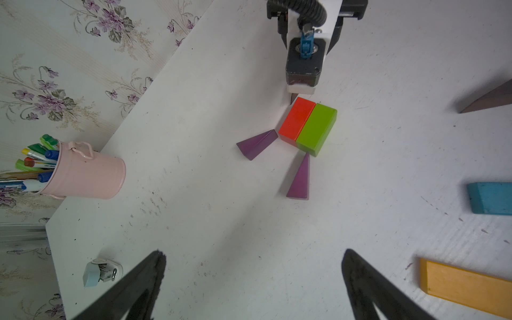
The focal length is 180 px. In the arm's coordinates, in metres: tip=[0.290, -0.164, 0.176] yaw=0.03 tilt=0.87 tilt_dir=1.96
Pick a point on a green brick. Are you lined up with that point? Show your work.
Green brick: at (319, 124)
Spot straight below the gripper: (300, 237)
Offset right in the image ≈ 0.040 m
Offset up in the image ≈ 0.133 m
Image right, in the arm's axes = (cos(yaw), sin(yaw)) = (cos(0.03), sin(0.03)) = (1.000, 0.030)
Image up, in the arm's axes = (-sin(yaw), cos(yaw)) = (-0.030, 1.000)
Move = offset right · image right + offset up · image up = 0.040 · (1.000, 0.030) + 0.133 · (-0.030, 1.000) = (0.036, 0.134) m
New position = tip + move = (0.290, -0.164) + (0.036, 0.134) = (0.326, -0.030) m
Distance to move = √(0.036² + 0.134²) = 0.139 m
Lined up (within 0.02 m)? 0.139 ≥ 0.02, so no
